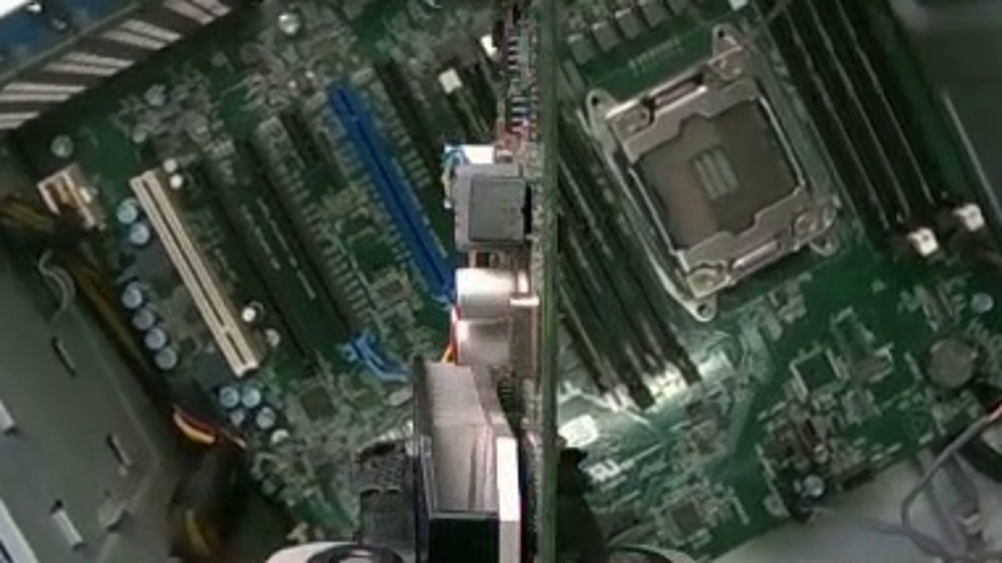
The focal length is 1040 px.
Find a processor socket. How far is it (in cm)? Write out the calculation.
Position in the image: (703, 161)
Opposite edges: (669, 79), (760, 266)
Apparent size = sqrt((760 - 669)^2 + (266 - 79)^2) = 208 px
Real size: about 8.3 cm
Depth = focal length * real size / apparent size = 1040 * 8.3 / 208 = 41.5 cm
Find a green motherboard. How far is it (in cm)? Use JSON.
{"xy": [287, 140], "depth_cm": 40.3}
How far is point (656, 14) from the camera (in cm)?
40.0
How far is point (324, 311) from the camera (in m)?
0.408
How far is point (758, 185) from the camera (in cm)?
40.8
